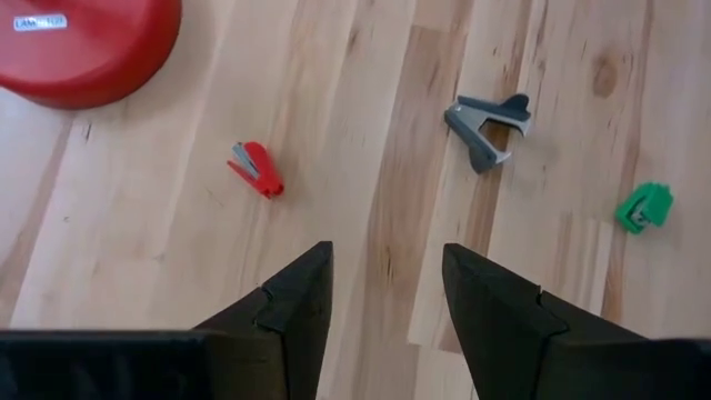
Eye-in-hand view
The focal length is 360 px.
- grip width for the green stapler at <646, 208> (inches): 1.1
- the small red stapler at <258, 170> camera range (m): 0.243
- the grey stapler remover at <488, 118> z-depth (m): 0.249
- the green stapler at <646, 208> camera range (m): 0.241
